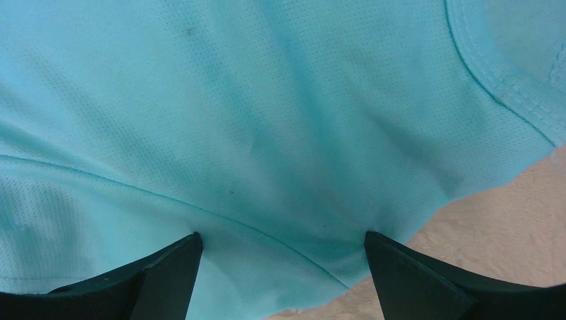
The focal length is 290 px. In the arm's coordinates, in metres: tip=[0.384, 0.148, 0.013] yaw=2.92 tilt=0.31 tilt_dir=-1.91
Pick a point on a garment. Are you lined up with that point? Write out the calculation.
Garment: at (275, 126)
Going straight down, the gripper lands at: (283, 235)
Error right in the picture: about -0.003 m
Error up in the picture: about 0.058 m
Picture right, in the arm's axes = (cos(yaw), sin(yaw)) = (cos(2.92), sin(2.92)) = (-0.976, 0.220)
Picture up, in the arm's axes = (-sin(yaw), cos(yaw)) = (-0.220, -0.976)
Move = error right * picture right + error up * picture up = -0.003 * (-0.976, 0.220) + 0.058 * (-0.220, -0.976) = (-0.010, -0.057) m
Target = tip + move = (0.384, 0.148) + (-0.010, -0.057) = (0.374, 0.091) m
Length of the move = sqrt((-0.010)^2 + (-0.057)^2) = 0.058 m
Lined up (within 0.02 m)? 0.058 >= 0.02, so no
